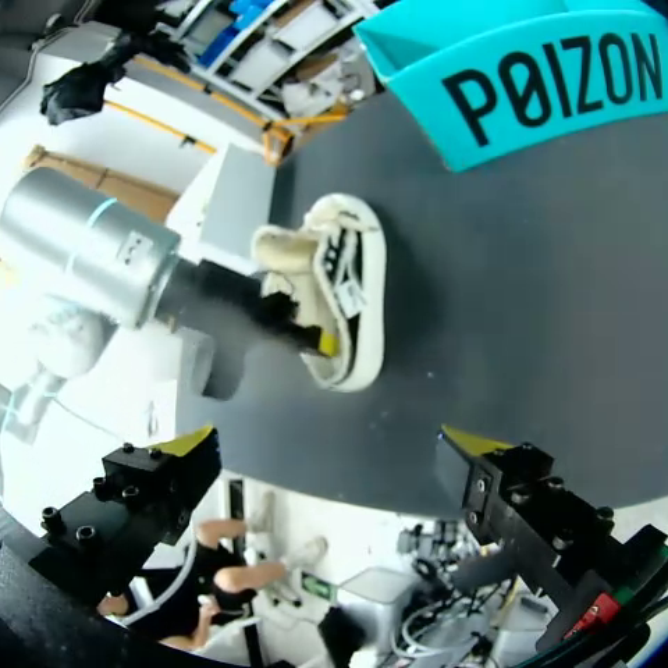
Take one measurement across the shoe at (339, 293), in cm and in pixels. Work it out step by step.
Physical size ≈ 19.5 cm
Edges: (303, 222), (378, 371)
Size in the image = √((378 − 303)² + (371 − 222)²) = 167 px
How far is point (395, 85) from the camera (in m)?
0.196
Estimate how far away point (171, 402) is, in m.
1.146
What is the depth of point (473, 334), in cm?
25.8
